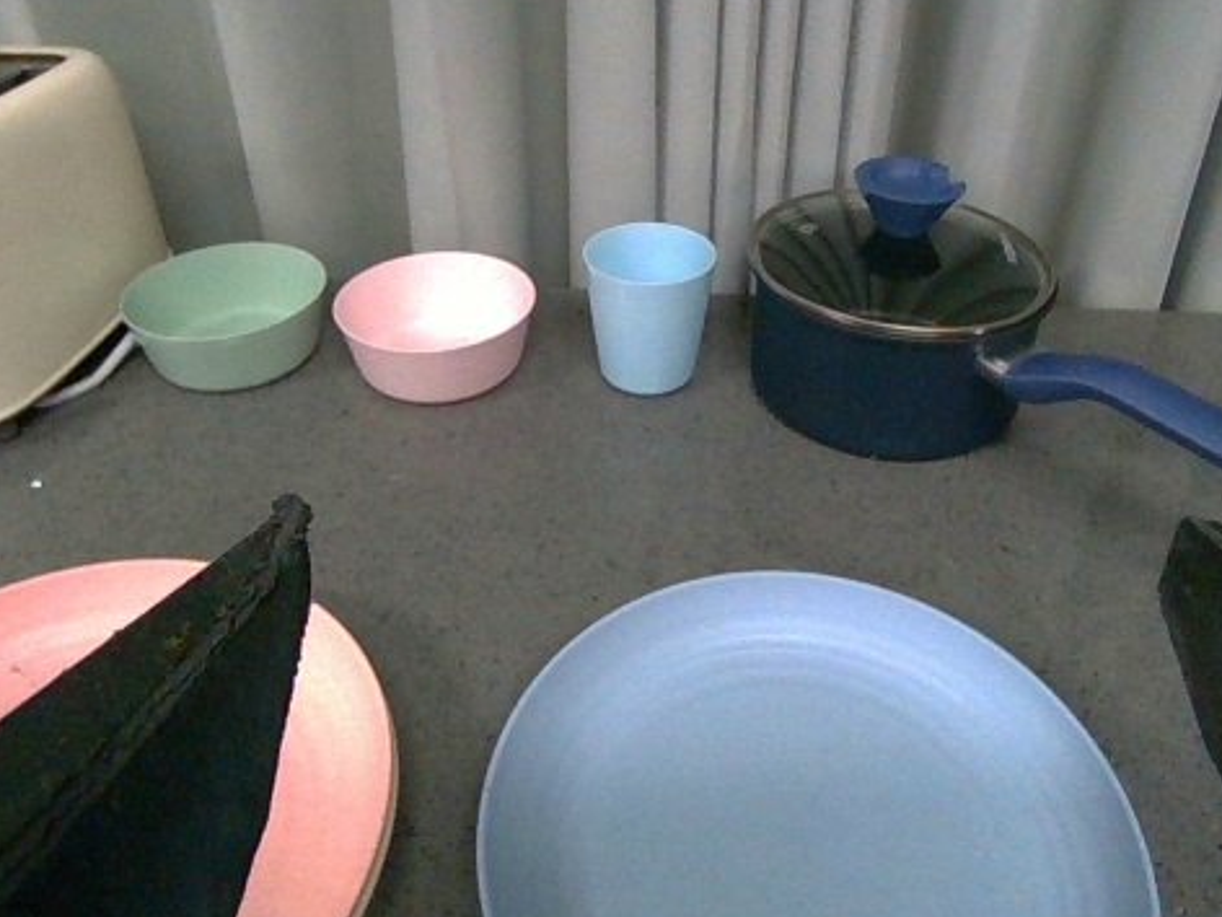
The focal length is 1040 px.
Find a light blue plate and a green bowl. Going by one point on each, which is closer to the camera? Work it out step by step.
Light blue plate: at (765, 744), depth ≈ 39.2 cm
Green bowl: at (195, 296), depth ≈ 64.2 cm
Compare the depths: 39.2 < 64.2
Closer: light blue plate
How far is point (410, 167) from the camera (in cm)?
66.7
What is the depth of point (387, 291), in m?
0.644
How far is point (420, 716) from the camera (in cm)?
40.7
